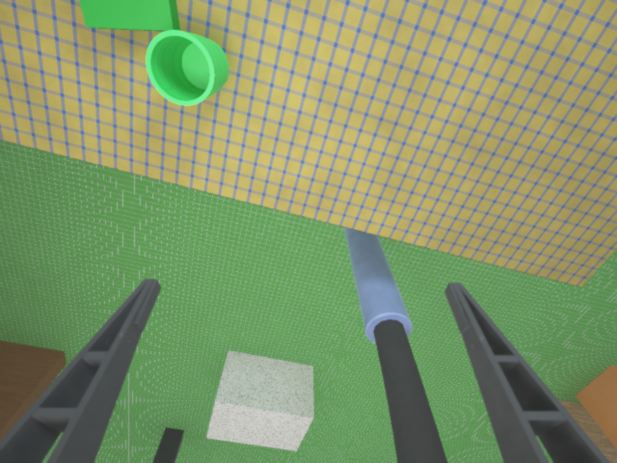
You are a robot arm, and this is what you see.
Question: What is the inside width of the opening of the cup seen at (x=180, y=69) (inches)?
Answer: 2

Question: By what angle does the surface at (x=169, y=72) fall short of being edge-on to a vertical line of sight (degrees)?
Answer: 2

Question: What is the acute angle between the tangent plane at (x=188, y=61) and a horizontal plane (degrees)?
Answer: 0

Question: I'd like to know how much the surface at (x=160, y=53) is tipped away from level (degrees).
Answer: 89

